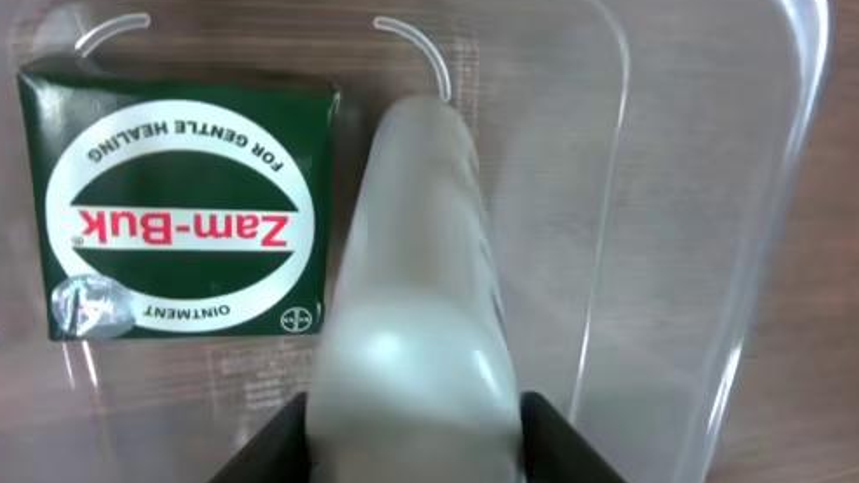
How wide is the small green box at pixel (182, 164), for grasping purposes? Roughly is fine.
It's about 6 centimetres across.
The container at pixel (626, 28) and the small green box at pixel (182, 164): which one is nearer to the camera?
the small green box
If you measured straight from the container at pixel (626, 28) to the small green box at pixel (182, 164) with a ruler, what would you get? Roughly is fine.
Straight line: 14 centimetres.
